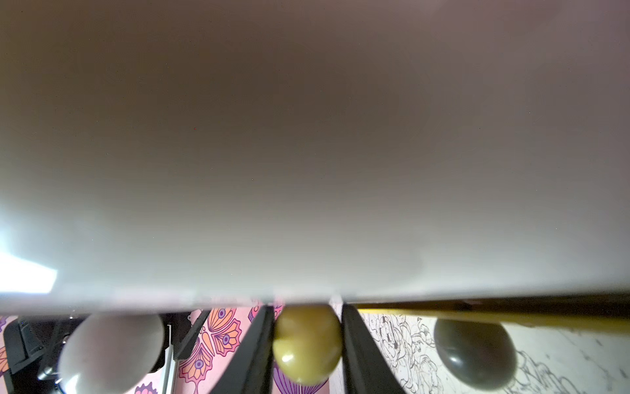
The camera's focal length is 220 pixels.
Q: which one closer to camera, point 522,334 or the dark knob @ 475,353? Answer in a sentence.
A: Between point 522,334 and the dark knob @ 475,353, the one more in the foreground is the dark knob @ 475,353.
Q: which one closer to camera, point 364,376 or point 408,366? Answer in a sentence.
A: Between point 364,376 and point 408,366, the one more in the foreground is point 364,376.
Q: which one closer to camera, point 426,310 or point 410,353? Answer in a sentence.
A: Between point 426,310 and point 410,353, the one more in the foreground is point 426,310.
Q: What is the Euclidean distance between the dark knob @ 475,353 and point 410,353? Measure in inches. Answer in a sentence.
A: The segment joining the dark knob @ 475,353 and point 410,353 has a length of 5.9 in.
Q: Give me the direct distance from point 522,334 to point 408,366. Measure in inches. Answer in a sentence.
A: From point 522,334 to point 408,366 it is 5.0 in.
